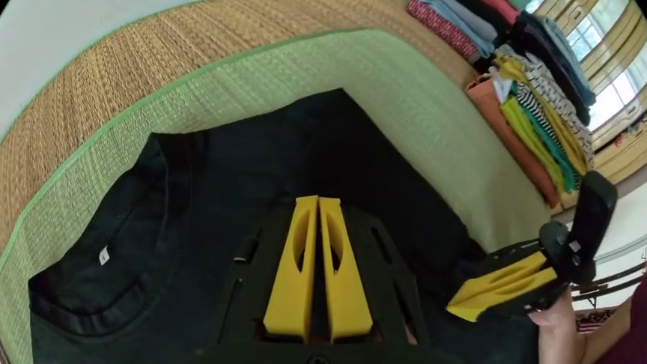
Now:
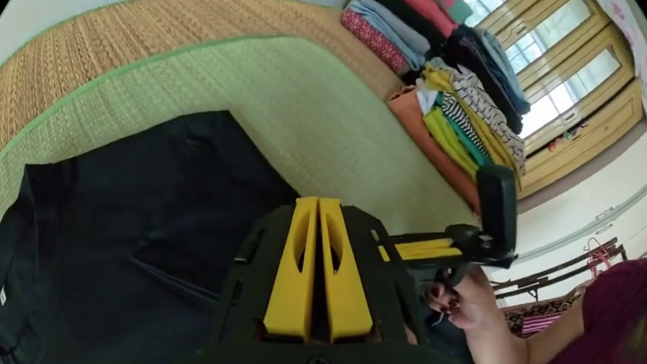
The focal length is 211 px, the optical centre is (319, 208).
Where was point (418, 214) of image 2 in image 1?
[500, 199]
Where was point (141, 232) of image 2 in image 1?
[280, 196]
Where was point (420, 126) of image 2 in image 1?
[497, 114]
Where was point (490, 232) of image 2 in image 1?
moved
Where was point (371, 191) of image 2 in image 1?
[460, 174]
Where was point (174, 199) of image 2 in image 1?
[308, 169]
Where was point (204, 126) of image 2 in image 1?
[323, 109]
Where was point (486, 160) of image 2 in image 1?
[559, 151]
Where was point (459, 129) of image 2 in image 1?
[533, 118]
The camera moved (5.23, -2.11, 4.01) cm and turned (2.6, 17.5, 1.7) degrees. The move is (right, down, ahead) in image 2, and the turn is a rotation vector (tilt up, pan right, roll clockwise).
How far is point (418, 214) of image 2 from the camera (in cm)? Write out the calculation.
Same point in image 1: (500, 199)
Lens distortion: too large to triangulate
Depth by eye ≈ 38.9 cm
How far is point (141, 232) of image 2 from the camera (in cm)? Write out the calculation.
Same point in image 1: (280, 196)
Lens distortion: too large to triangulate
Depth by eye ≈ 13.7 cm
